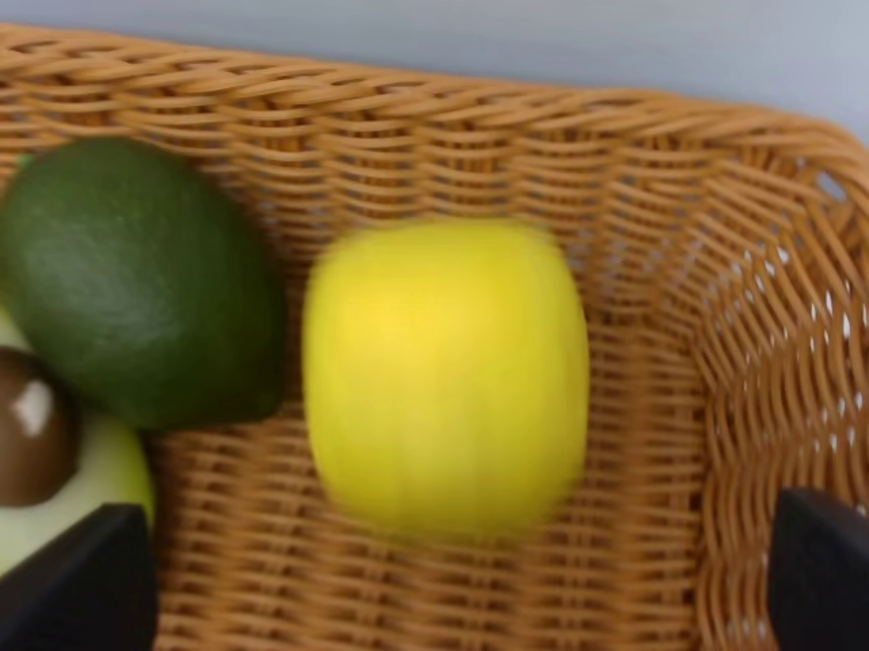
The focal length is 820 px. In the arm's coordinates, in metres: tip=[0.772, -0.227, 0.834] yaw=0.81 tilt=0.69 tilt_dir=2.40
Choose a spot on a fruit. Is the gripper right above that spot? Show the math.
Fruit: pixel (22, 528)
Going straight down, the gripper lands at: (455, 563)
Gap right in the image: about -0.112 m
Gap up in the image: about 0.010 m
Image right, in the arm's axes = (cos(yaw), sin(yaw)) = (cos(0.81), sin(0.81)) = (0.689, 0.724)
Image up, in the arm's axes = (-sin(yaw), cos(yaw)) = (-0.724, 0.689)
Move = gap right * image right + gap up * image up = -0.112 * (0.689, 0.724) + 0.010 * (-0.724, 0.689) = (-0.084, -0.074) m
Goal = tip + move = (0.772, -0.227) + (-0.084, -0.074) = (0.688, -0.301) m
Length of the move = sqrt((-0.084)^2 + (-0.074)^2) = 0.112 m
Lined up (within 0.02 m)? 0.112 >= 0.02, so no
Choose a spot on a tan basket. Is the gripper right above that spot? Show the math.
Tan basket: pixel (710, 223)
Going straight down, the gripper lands at: (455, 563)
Gap right in the image: about 0.071 m
Gap up in the image: about 0.090 m
Image right, in the arm's axes = (cos(yaw), sin(yaw)) = (cos(0.81), sin(0.81)) = (0.689, 0.724)
Image up, in the arm's axes = (-sin(yaw), cos(yaw)) = (-0.724, 0.689)
Move = gap right * image right + gap up * image up = 0.071 * (0.689, 0.724) + 0.090 * (-0.724, 0.689) = (-0.016, 0.113) m
Goal = tip + move = (0.772, -0.227) + (-0.016, 0.113) = (0.756, -0.114) m
Length of the move = sqrt((-0.016)^2 + 0.113^2) = 0.114 m
Lined up (within 0.02 m)? 0.114 >= 0.02, so no
